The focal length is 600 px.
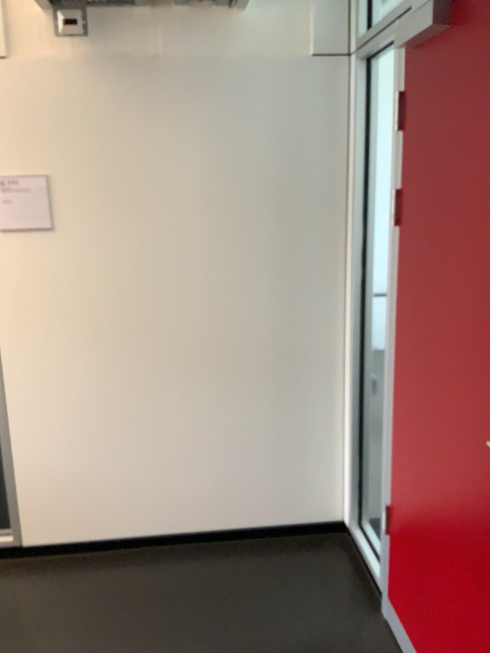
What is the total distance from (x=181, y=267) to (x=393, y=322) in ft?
3.19

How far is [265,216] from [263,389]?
77 centimetres

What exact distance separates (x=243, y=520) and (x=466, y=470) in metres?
1.52

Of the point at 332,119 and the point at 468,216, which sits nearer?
the point at 468,216

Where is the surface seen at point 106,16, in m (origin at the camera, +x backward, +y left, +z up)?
(-2.32, 0.54, 1.20)

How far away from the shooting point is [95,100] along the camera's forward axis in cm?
238

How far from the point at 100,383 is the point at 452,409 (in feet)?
5.09

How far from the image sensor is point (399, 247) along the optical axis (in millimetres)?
1910

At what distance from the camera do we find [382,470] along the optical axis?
7.34ft

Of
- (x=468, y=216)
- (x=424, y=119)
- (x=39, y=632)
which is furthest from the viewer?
(x=39, y=632)

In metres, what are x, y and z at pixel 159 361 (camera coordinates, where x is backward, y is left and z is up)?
(-2.64, 0.37, -0.16)

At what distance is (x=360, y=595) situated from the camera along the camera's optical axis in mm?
2447

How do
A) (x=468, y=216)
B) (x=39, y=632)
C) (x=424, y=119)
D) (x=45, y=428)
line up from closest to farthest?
1. (x=468, y=216)
2. (x=424, y=119)
3. (x=39, y=632)
4. (x=45, y=428)

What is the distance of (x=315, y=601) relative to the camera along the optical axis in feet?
7.97

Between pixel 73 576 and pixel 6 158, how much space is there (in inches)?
70.2

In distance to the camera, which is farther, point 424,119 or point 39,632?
point 39,632

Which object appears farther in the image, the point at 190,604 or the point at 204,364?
the point at 204,364

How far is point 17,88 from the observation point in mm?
2338

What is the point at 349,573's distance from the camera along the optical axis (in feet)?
8.50

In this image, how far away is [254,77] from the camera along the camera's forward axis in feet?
8.00

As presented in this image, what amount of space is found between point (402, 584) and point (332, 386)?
0.92m

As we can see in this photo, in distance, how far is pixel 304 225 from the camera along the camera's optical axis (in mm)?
2588

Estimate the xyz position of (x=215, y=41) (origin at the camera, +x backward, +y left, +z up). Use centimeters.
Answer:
(-240, 12, 114)
